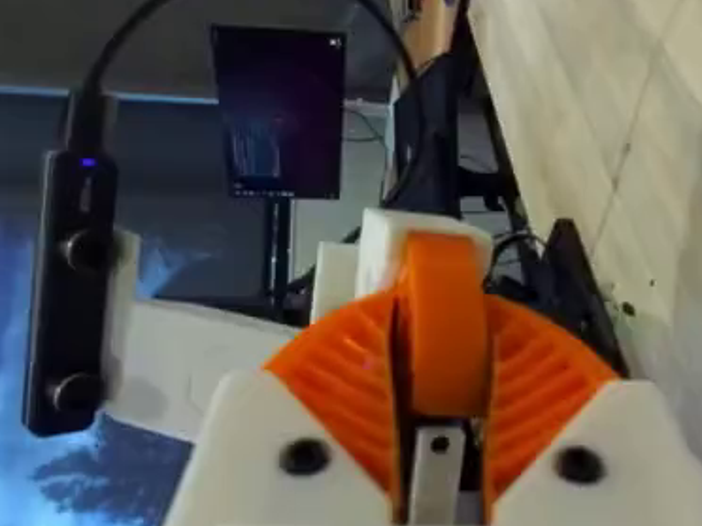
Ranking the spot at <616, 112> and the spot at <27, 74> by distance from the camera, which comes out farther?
The spot at <27, 74>
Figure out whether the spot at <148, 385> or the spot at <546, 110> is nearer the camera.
The spot at <148, 385>
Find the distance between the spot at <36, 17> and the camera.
~10.0 ft
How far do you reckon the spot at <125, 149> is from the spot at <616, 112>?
~9.7 ft
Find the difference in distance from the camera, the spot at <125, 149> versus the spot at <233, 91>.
~3.8 ft
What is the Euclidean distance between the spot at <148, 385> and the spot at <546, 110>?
~1.3 ft
